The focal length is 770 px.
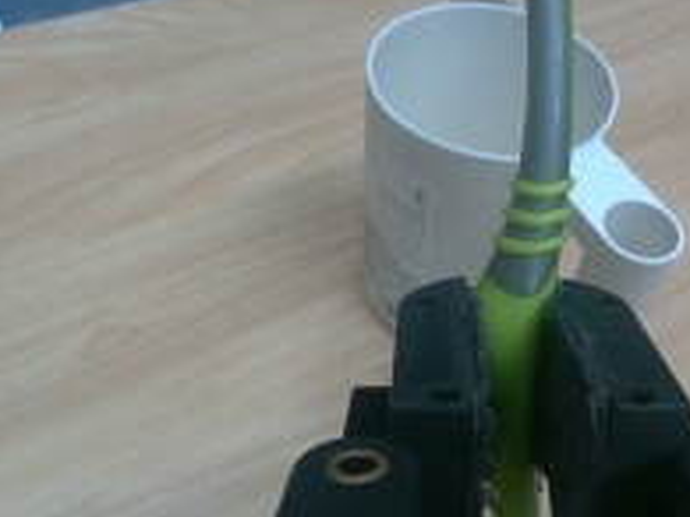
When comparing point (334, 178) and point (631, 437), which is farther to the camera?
point (334, 178)

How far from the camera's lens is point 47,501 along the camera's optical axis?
240mm

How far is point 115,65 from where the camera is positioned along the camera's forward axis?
38.1cm

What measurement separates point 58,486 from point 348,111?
207 mm

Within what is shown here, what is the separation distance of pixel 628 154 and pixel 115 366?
246 mm

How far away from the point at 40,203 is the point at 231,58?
120mm

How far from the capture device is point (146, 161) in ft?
1.11

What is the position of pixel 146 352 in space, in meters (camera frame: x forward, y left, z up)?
(0.277, 0.068, -0.033)

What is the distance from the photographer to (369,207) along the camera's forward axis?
0.837 ft

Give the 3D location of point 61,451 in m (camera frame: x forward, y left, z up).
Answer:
(0.251, 0.089, -0.062)

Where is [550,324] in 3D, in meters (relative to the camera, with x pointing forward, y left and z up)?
(0.097, -0.027, -0.008)

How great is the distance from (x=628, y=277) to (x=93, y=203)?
21.8cm

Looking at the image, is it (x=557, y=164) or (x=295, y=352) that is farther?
(x=295, y=352)

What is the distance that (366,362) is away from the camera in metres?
0.28

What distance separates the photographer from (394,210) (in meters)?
0.24

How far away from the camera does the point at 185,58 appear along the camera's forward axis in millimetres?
387

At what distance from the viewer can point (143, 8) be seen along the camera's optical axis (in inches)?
16.21

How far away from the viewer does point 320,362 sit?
0.28 metres

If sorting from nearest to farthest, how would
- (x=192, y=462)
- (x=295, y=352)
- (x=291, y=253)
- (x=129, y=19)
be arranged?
(x=192, y=462) → (x=295, y=352) → (x=291, y=253) → (x=129, y=19)

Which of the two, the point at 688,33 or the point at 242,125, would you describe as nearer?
the point at 242,125

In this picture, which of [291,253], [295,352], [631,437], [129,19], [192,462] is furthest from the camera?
[129,19]

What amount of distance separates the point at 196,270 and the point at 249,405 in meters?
0.06

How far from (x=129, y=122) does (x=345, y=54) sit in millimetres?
111
